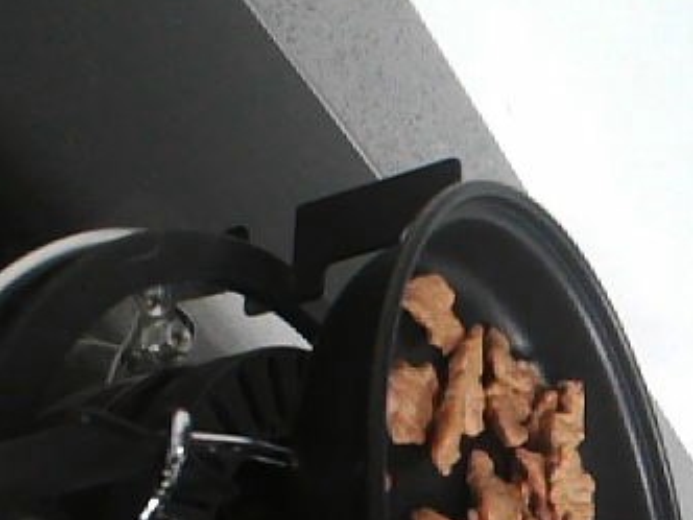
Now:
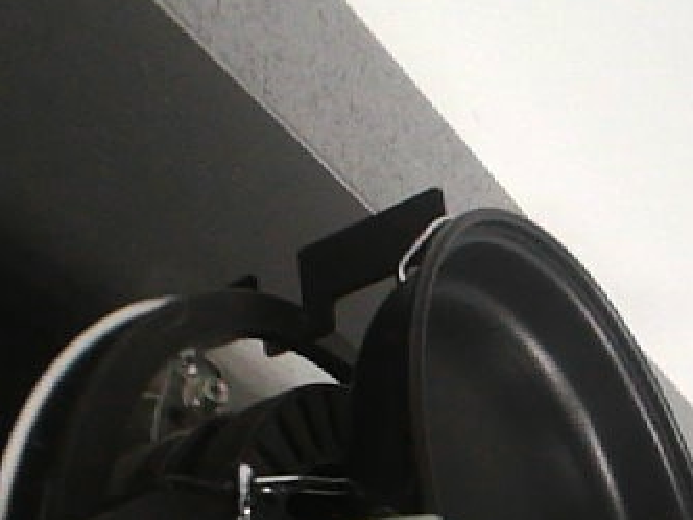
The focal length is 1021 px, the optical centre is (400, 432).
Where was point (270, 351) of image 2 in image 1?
[250, 309]
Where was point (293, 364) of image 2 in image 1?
[271, 325]
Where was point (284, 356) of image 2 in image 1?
[265, 316]
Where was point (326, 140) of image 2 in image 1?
[346, 102]
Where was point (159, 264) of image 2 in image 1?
[139, 194]
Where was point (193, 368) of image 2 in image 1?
[157, 310]
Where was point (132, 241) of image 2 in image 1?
[112, 163]
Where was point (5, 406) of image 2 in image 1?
out of view
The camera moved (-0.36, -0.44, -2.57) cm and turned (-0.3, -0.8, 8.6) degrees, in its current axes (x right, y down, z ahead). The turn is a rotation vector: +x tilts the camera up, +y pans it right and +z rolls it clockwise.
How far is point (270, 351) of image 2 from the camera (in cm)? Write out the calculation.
In image 1: (250, 309)
Lens distortion: small
Corrected for the turn = (250, 309) rotated by (0.3, 0.8, -8.6) degrees = (247, 327)
Parallax in y = 327 − 351 = -24 px
Pixels from centre = 327 − 432 = -105 px
Depth = (focal length × move down − pixels from centre × move ahead) / parallax = (1021 × (-0.44) − (-105) × (-2.57)) / (-24) = (-449.24 − 269.85) / (-24) = -719.09 / (-24) = 30.0 cm
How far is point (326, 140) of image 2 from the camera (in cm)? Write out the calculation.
In image 1: (346, 102)
Lens distortion: small
Corrected for the turn = (346, 102) rotated by (0.3, 0.8, -8.6) degrees = (311, 107)
Parallax in y = 107 − 140 = -33 px
Pixels from centre = 107 − 432 = -325 px
Depth = (focal length × move down − pixels from centre × move ahead) / parallax = (1021 × (-0.44) − (-325) × (-2.57)) / (-33) = (-449.24 − 835.25) / (-33) = -1284.49 / (-33) = 38.9 cm
